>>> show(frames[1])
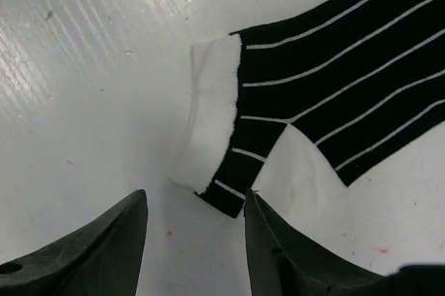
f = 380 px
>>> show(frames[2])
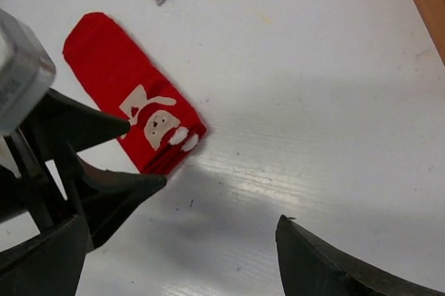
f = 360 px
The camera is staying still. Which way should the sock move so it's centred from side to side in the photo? right
